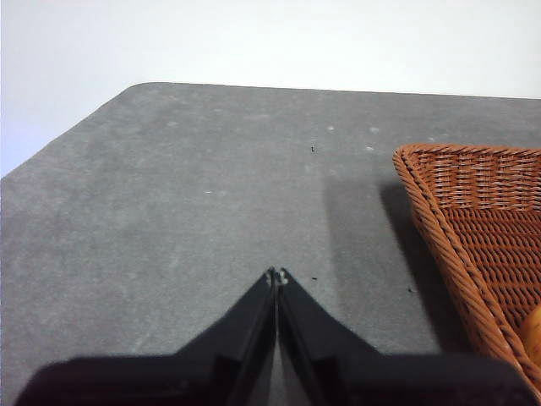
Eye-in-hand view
how about the spot at 24,279, is it farther than 20 centimetres from the camera
(Y/N) Y
How far is the spot at 267,174 from me, looking through this camera (centimetres)? 44.1 centimetres
From this vantage point, how far off is the spot at 347,35 (centimetres)? 68.3 centimetres
Figure out the depth difference between the spot at 411,16 and the closer spot at 179,203
Use centimetres. 28.4 centimetres
Which has more distance from the camera: the spot at 525,257 or the spot at 489,118? The spot at 489,118
how far away is the spot at 525,257 from the spot at 347,35
Use centimetres. 50.8 centimetres
